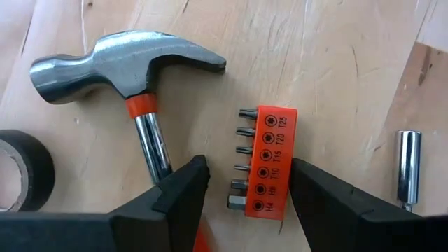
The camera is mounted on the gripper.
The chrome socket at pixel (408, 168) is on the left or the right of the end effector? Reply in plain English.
To reach the chrome socket at pixel (408, 168), the hand has to go right.
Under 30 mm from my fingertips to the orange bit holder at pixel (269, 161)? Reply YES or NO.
YES.
